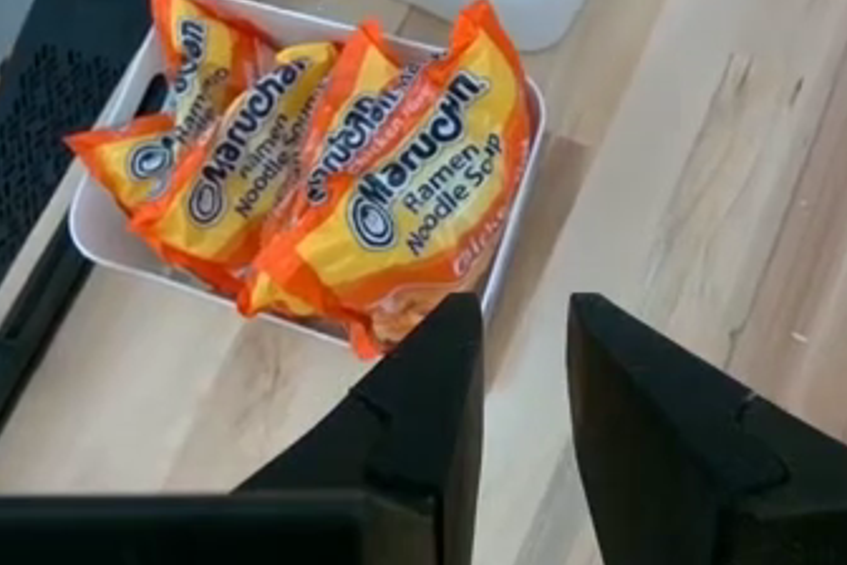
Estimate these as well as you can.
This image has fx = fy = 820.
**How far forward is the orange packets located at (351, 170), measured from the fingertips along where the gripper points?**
about 198 mm

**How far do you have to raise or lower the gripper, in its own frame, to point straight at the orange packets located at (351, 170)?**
down 44 mm

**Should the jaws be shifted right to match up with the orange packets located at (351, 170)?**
no

